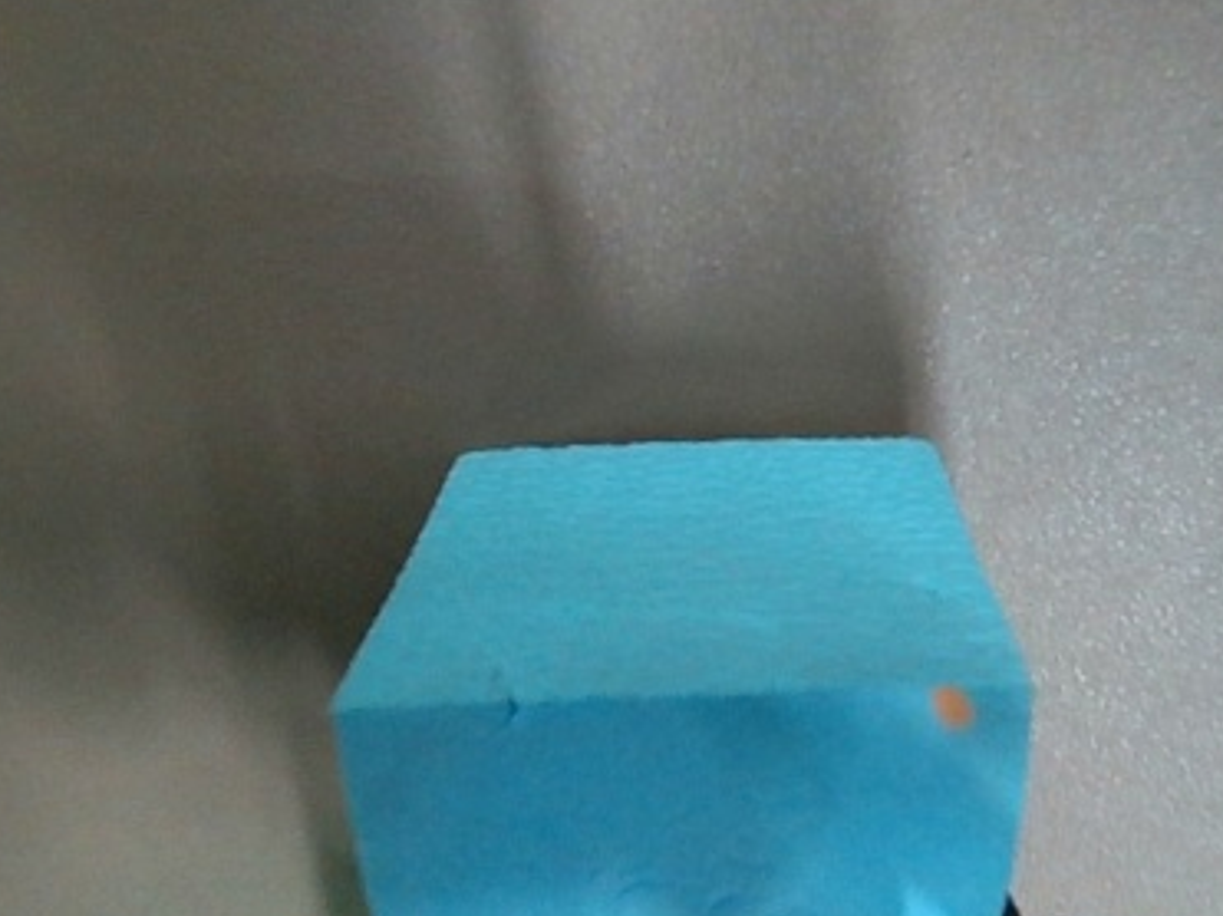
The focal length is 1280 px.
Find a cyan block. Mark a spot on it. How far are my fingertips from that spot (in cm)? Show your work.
Where the fingertips would meet: pixel (714, 848), depth ≈ 16.4 cm
Cyan block: pixel (684, 706), depth ≈ 10.6 cm
Ahead = object depth - fingertip depth = 10.6 - 16.4 = -5.8 cm
Right of the fingertips ≈ 0.1 cm
Down from the fingertips ≈ -3.3 cm
Total distance = √(ahead² + right² + down²) = √((-5.8)² + 0.1² + (-3.3)²) = 6.7 cm
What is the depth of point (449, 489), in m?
0.148
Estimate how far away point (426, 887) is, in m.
0.109
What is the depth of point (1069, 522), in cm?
17.4
